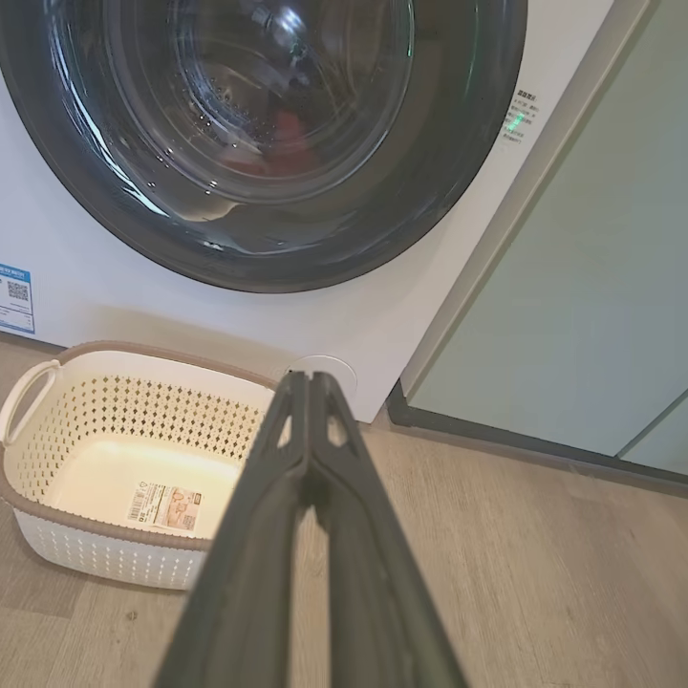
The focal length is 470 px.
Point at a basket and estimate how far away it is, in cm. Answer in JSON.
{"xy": [119, 455], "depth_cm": 60.9}
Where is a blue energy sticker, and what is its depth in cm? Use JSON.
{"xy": [5, 283], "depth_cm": 62.6}
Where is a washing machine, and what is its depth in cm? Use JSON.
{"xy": [243, 159], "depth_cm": 53.1}
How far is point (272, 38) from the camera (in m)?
0.462
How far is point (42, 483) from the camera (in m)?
0.520
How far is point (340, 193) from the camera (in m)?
0.508
